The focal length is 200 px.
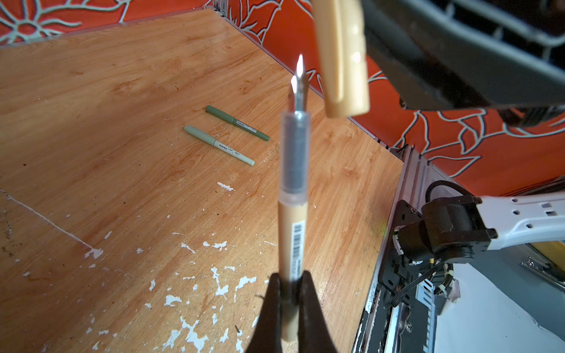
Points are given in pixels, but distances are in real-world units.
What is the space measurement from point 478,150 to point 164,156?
0.73 m

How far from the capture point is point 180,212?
0.975 feet

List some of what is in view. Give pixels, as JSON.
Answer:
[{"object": "beige pen", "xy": [292, 214]}]

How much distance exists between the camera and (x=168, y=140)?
34.5 cm

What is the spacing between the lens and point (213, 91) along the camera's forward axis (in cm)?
43.5

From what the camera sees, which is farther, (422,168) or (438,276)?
(422,168)

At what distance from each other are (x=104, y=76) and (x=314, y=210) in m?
0.45

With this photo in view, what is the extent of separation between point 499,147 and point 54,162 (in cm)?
87.4

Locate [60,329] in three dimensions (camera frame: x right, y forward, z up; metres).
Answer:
(-0.234, 0.205, -0.155)

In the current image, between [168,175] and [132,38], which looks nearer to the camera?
[168,175]

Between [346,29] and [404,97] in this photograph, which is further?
[404,97]

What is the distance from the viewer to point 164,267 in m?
0.26

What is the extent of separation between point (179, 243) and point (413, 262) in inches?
16.07

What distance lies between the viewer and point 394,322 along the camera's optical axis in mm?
325

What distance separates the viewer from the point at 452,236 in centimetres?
28.9

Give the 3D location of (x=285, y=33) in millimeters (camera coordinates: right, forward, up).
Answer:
(-7, 603, 388)

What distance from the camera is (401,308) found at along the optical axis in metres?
0.34

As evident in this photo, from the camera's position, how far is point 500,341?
1.229 feet
